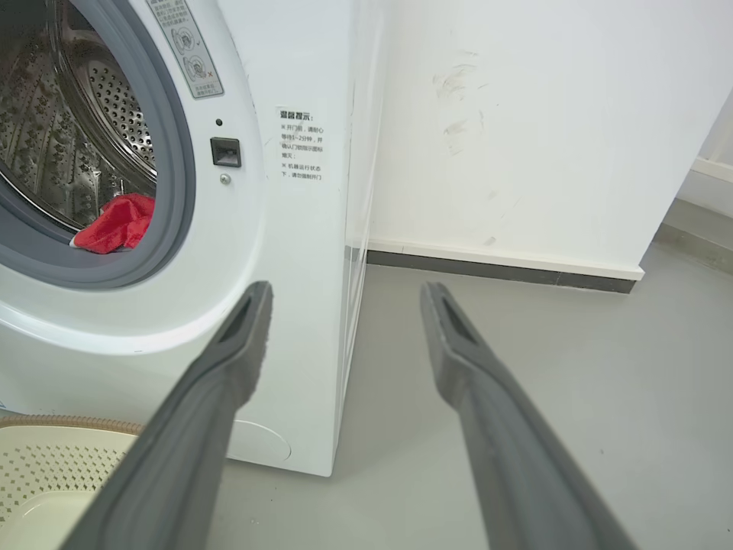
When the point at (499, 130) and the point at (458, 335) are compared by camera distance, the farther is the point at (499, 130).
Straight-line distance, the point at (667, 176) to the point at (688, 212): 658 mm.
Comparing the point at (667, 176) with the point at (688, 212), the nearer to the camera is the point at (667, 176).
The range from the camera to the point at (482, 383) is 79 mm.
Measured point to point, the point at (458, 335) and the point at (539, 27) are 823 mm apart.
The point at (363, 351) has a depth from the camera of 780 mm.
